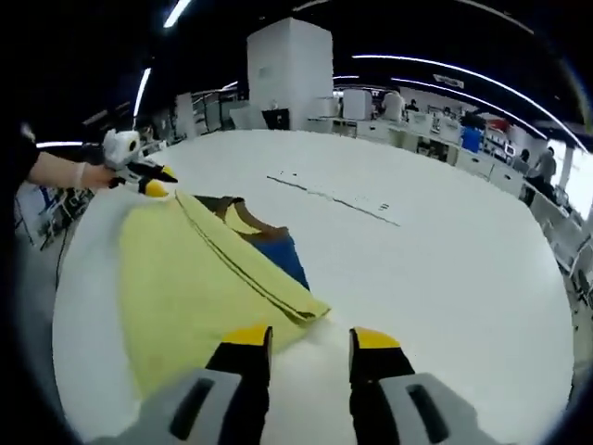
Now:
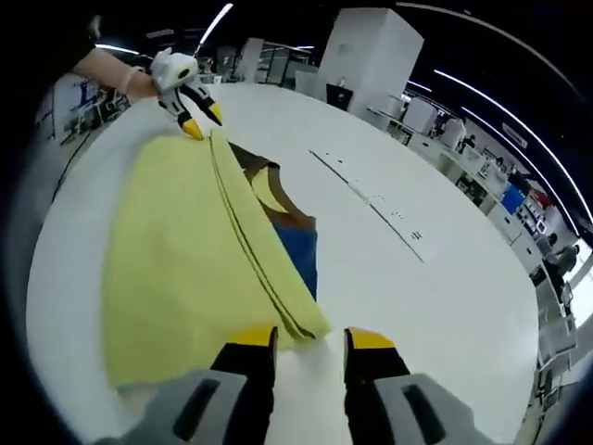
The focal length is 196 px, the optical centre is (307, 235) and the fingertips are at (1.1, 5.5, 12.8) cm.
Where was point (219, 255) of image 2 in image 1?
[216, 284]
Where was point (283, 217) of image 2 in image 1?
[259, 236]
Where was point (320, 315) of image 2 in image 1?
[316, 299]
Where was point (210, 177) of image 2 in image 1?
[189, 229]
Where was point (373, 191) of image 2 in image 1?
[331, 187]
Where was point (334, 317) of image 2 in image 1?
[330, 298]
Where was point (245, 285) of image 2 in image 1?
[244, 298]
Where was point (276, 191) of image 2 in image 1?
[247, 219]
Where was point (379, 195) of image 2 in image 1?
[337, 188]
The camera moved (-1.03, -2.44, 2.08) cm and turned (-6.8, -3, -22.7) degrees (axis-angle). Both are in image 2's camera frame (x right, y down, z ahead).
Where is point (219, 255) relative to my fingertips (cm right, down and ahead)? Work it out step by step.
Same point in image 1: (216, 284)
Lens distortion: small
Corrected for the turn = (216, 284) rotated by (6.8, 3, 22.7) degrees = (222, 224)
Disparity in y = 224 - 255 = -31 px
Pixels from centre = 224 - 235 = -11 px
Depth = (focal length × move down - pixels from centre × move ahead) / disparity = (196 × (-2.44) - (-11) × 2.08) / (-31) = (-478.24 - (-22.88)) / (-31) = -455.36 / (-31) = 14.7 cm
Right of the camera ≈ -7.2 cm
Down from the camera ≈ 1.6 cm
From the fingertips = (right, down, depth) - fingertips = (-7.2, 1.6, 14.7) - (1.1, 5.5, 12.8) = (-8.3, -3.9, 1.9) cm
Between the fingers? no
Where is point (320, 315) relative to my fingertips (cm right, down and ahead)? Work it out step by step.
Same point in image 1: (316, 299)
Lens distortion: small
Corrected for the turn = (316, 299) rotated by (6.8, 3, 22.7) degrees = (305, 275)
Disparity in y = 275 - 315 = -40 px
Pixels from centre = 275 - 235 = 40 px
Depth = (focal length × move down - pixels from centre × move ahead) / disparity = (196 × (-2.44) - 40 × 2.08) / (-40) = (-478.24 - 83.2) / (-40) = -561.44 / (-40) = 14.0 cm
Right of the camera ≈ 1.0 cm
Down from the camera ≈ 6.0 cm
From the fingertips = (right, down, depth) - fingertips = (1.0, 6.0, 14.0) - (1.1, 5.5, 12.8) = (-0.1, 0.5, 1.2) cm
Between the fingers? maybe
